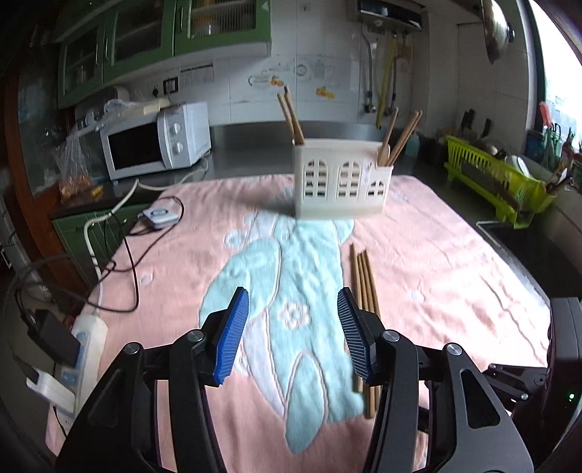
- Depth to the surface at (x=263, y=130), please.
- roughly 103.9cm
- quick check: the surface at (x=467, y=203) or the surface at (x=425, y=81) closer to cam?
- the surface at (x=467, y=203)
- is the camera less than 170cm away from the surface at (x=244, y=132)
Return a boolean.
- true
